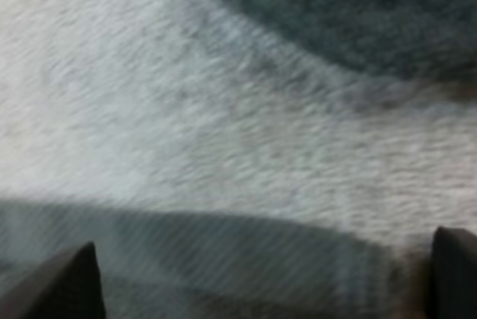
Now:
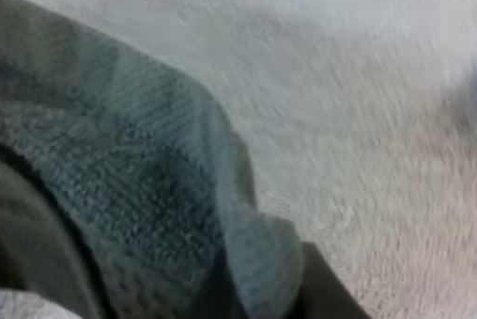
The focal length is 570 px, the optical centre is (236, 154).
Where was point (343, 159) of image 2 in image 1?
[78, 171]
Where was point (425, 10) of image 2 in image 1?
out of view
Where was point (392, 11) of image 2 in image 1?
out of view
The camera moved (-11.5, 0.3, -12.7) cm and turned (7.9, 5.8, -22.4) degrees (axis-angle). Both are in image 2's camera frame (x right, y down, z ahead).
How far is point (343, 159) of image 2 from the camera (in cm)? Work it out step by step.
Match in image 1: (78, 171)
Lens distortion: small
Corrected for the turn = (78, 171) rotated by (-7.9, -5.8, 22.4) degrees = (4, 174)
Parallax in x = 4 − 343 = -339 px
Pixels from centre = 4 − 236 = -232 px
Depth = (focal length × move right − pixels from centre × move ahead) / parallax = (570 × (-11.5) − (-232) × (-12.7)) / (-339) = (-6555 − 2946.4) / (-339) = -9501.4 / (-339) = 28.0 cm
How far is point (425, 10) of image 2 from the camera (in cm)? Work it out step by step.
Match in image 1: out of view, so can't triangulate
Estimated depth ≈ 28.1 cm
